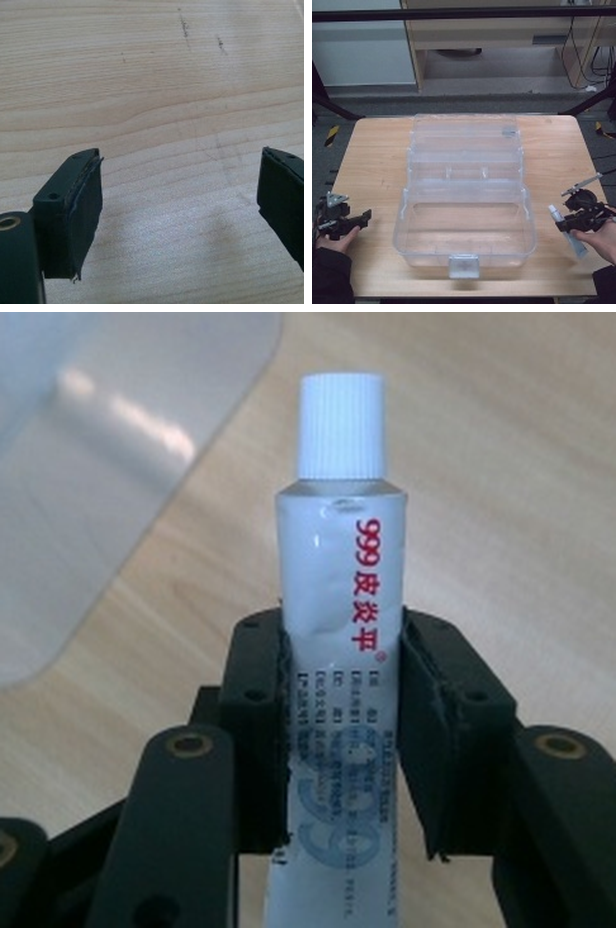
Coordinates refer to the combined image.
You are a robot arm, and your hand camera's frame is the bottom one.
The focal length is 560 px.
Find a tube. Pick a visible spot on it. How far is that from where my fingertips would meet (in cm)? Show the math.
Where the fingertips would meet: pixel (335, 651), depth ≈ 11.2 cm
Tube: pixel (339, 631), depth ≈ 8.9 cm
Ahead = object depth − fingertip depth = 8.9 − 11.2 = -2.3 cm
Right of the fingertips ≈ -0.1 cm
Down from the fingertips ≈ -0.5 cm
Distance = √(ahead² + right² + down²) = √((-2.3)² + (-0.1)² + (-0.5)²) = 2.4 cm
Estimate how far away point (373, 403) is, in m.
0.090
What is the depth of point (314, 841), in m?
0.094
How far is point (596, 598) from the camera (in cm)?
17.9
